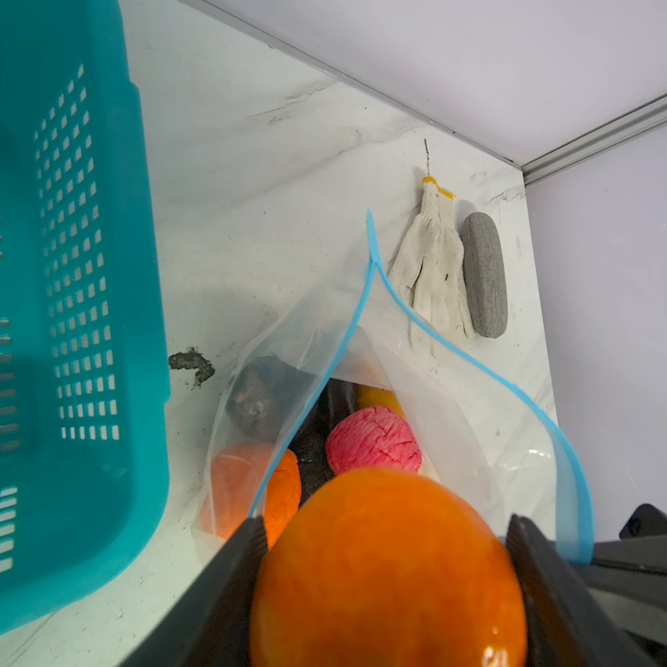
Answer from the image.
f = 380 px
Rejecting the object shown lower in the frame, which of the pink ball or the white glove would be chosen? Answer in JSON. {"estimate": "the white glove"}
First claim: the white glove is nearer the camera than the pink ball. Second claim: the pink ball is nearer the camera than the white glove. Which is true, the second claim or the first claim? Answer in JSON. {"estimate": "the second claim"}
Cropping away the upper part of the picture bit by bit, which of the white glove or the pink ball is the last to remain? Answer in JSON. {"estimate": "the pink ball"}
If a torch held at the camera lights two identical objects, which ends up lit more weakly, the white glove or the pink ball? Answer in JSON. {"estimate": "the white glove"}
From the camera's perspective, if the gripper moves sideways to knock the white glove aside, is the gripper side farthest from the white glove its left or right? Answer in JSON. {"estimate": "left"}
